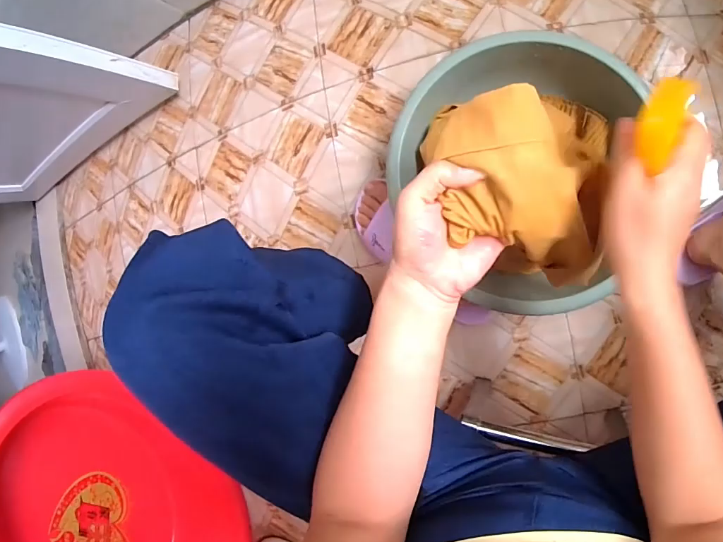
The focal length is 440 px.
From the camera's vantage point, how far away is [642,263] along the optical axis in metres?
0.225

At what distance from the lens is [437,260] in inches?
12.26

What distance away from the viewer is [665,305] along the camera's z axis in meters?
0.224

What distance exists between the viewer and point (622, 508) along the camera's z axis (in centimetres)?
27.5

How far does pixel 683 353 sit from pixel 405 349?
0.199 meters

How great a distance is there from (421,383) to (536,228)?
14.3cm

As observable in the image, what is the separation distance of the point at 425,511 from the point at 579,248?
0.264m

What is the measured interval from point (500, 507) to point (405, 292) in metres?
0.194

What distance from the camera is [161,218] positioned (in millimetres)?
865

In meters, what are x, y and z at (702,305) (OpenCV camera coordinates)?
(0.500, 0.050, 0.498)

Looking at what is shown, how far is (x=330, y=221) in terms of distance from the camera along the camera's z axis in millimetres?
703

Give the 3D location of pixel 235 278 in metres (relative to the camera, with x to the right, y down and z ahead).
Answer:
(-0.106, 0.005, 0.349)

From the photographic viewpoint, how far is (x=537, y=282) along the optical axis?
1.666 ft

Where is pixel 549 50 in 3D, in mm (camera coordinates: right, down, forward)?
(277, -364, 588)

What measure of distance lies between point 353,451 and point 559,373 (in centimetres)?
42.7

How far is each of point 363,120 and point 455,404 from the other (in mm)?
475

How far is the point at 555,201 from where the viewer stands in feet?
0.894

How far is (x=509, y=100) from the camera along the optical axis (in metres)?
0.264
